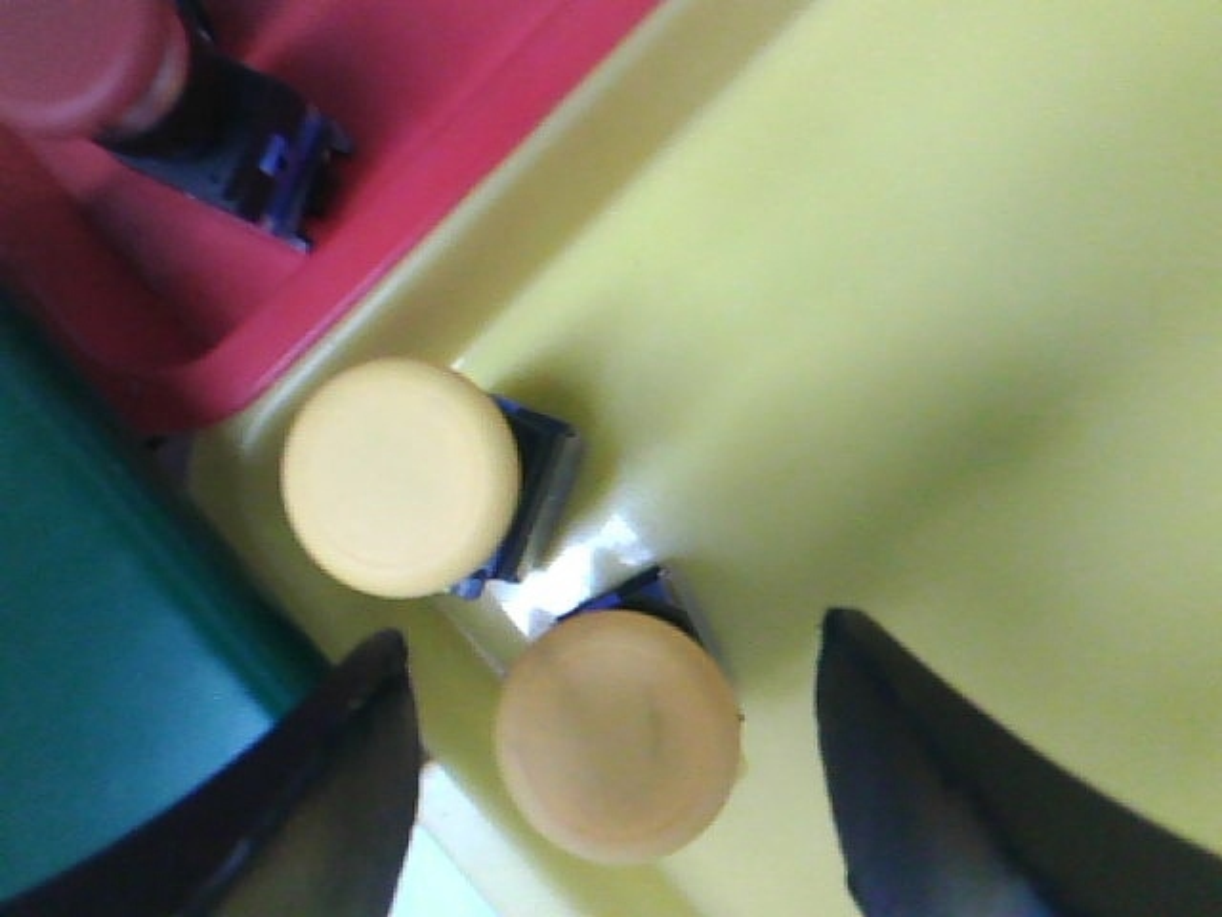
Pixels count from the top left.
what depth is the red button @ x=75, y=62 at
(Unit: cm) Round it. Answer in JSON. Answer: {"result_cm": 15}
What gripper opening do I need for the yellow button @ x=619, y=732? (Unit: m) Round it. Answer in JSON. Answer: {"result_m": 0.04}
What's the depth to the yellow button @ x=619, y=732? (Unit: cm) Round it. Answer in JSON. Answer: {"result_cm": 14}
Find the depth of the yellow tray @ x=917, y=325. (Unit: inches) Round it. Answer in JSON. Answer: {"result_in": 8}
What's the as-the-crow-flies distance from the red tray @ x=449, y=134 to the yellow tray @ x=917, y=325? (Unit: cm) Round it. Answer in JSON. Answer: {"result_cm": 11}
